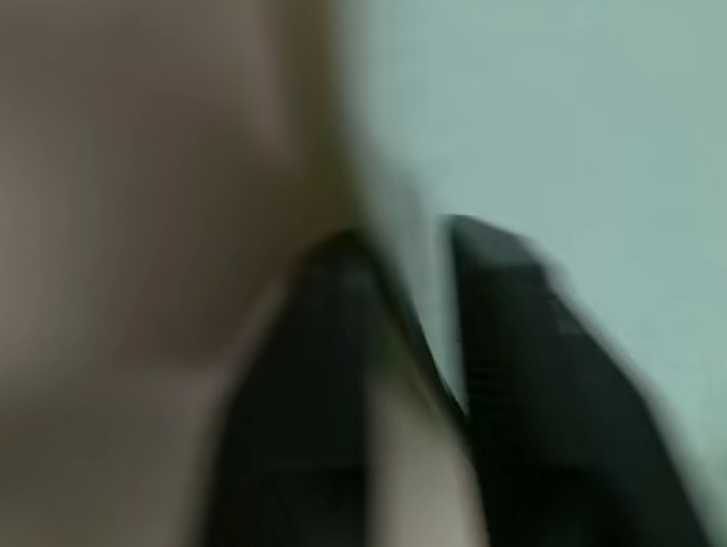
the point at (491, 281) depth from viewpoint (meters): 0.079
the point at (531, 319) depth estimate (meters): 0.075
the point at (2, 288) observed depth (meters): 0.082
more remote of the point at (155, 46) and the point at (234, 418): point at (155, 46)
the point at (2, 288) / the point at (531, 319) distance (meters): 0.060
